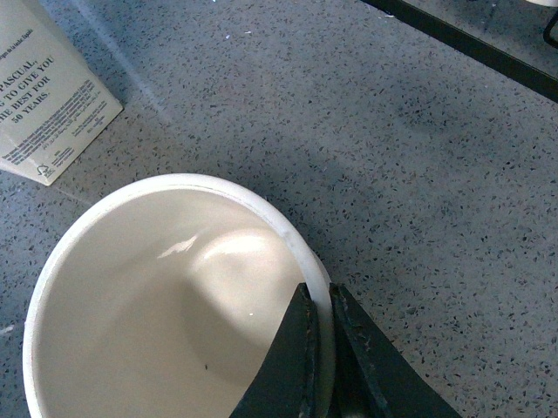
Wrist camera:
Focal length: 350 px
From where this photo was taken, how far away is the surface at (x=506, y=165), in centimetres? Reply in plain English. The surface at (x=506, y=165) is at a depth of 20.4 cm.
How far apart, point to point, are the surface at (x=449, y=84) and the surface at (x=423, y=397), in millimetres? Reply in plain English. The vector from the surface at (x=449, y=84) to the surface at (x=423, y=397) has a length of 217 mm.
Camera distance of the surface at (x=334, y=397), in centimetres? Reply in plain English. In camera coordinates, the surface at (x=334, y=397) has a depth of 8.6 cm.
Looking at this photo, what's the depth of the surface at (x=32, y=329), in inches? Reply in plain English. The surface at (x=32, y=329) appears at a camera distance of 4.0 in.
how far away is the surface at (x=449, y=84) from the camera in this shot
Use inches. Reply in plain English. The surface at (x=449, y=84) is at a depth of 8.8 in.
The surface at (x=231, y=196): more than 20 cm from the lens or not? No.
